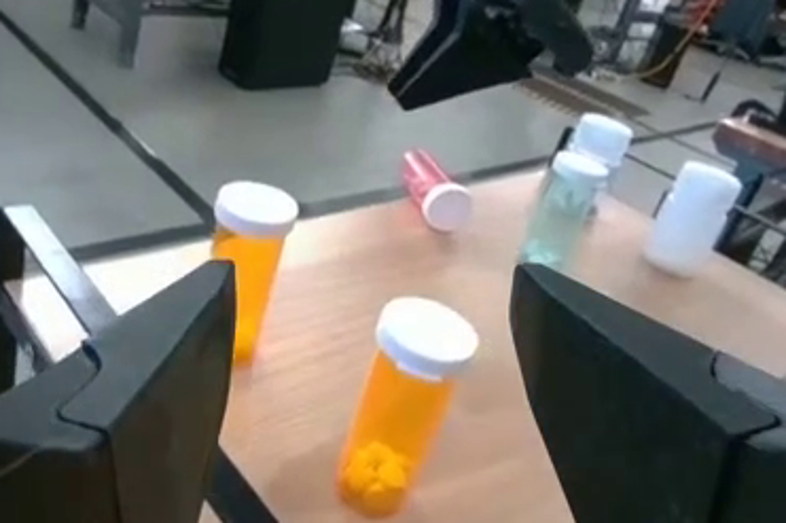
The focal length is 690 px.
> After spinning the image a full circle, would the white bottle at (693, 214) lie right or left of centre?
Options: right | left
right
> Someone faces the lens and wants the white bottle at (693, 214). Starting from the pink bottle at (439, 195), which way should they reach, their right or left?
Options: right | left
left
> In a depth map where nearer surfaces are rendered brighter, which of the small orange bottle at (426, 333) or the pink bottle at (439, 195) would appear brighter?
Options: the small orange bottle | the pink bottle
the small orange bottle
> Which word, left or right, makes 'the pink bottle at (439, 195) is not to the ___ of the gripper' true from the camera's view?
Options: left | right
left
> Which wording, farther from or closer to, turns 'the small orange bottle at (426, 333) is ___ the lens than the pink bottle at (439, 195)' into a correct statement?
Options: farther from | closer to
closer to
